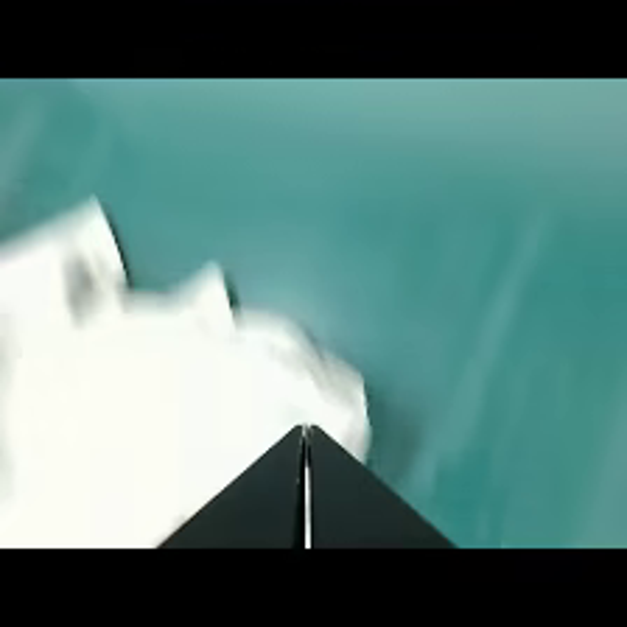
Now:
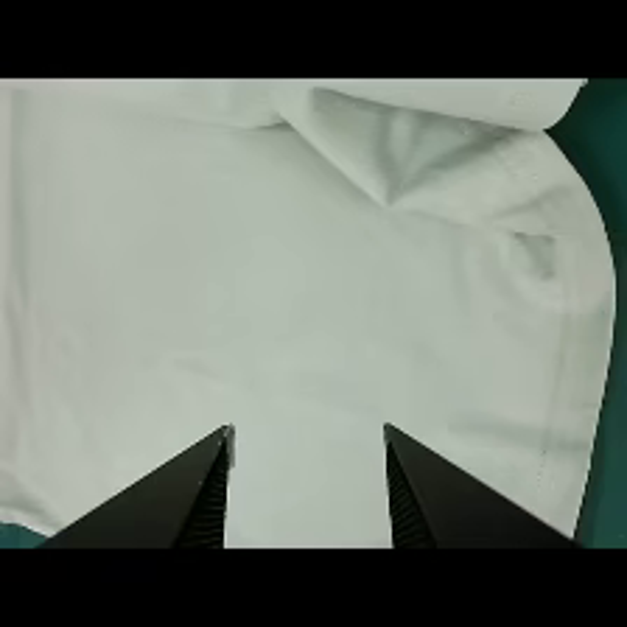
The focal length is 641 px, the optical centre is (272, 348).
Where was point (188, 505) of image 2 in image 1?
on the gripper
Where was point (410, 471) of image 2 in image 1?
on the gripper
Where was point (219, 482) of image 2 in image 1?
on the gripper
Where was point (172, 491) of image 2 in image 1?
on the gripper
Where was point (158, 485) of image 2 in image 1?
on the gripper
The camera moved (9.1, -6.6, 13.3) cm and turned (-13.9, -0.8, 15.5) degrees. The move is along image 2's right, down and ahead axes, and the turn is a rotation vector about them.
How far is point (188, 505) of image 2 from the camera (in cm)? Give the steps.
In image 1: it moves with the camera, so can't triangulate
Estimated depth ~ 12.2 cm
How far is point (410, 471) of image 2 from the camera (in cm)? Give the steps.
In image 1: it moves with the camera, so can't triangulate
Estimated depth ~ 14.6 cm
